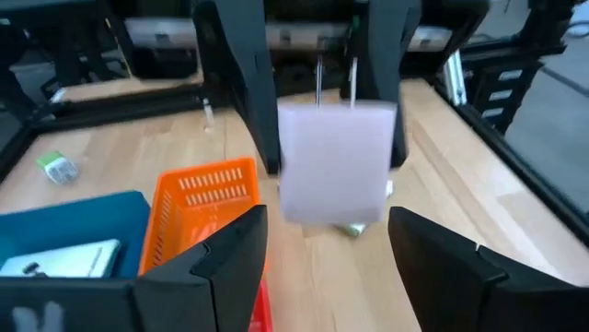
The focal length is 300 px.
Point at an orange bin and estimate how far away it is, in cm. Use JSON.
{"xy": [207, 194], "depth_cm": 36.9}
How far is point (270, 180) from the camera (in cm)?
40.2
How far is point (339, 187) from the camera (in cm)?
10.8
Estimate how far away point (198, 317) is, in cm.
5.3
